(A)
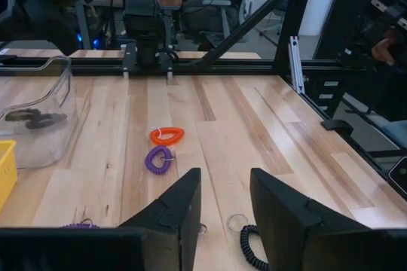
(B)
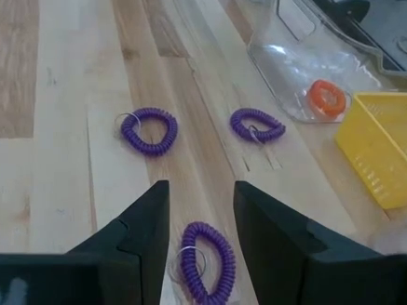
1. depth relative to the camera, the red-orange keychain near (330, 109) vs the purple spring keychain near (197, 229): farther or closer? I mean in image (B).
Farther
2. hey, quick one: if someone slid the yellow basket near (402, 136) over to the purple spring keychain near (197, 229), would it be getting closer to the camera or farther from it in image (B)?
Closer
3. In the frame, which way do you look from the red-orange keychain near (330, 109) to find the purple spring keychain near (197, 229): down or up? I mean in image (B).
Down
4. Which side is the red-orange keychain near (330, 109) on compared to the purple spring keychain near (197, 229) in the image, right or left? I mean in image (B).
Right
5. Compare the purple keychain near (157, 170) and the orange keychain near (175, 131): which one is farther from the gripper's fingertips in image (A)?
The orange keychain
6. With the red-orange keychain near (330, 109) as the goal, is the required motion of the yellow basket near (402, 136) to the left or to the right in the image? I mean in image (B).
Left
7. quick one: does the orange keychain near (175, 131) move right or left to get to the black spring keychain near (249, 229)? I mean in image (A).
Right
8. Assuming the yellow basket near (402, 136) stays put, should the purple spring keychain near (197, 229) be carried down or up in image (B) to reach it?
Up
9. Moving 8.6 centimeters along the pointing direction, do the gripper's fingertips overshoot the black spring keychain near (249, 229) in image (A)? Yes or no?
No
